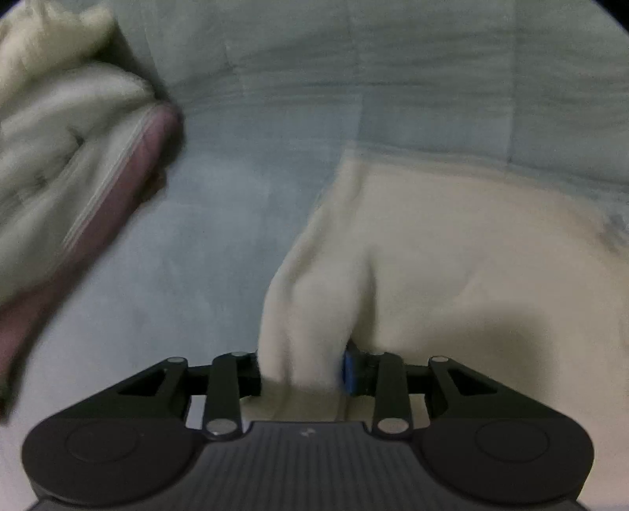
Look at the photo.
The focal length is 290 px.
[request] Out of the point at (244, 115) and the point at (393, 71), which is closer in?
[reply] point at (393, 71)
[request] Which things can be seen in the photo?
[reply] Cream cloth, grey and pink fabric, a grey fabric surface, a black gripper
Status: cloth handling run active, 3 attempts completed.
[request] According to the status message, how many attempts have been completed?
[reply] 3 attempts
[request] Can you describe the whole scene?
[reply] A black two-fingered gripper is at a fold of cream-coloured cloth lying on a grey fabric surface. More bunched fabric, in pale grey, cream and dusky pink, lies at the left side.
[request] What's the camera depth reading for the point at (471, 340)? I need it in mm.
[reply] 138
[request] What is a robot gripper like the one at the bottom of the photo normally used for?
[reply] It is used for grasping and holding objects.
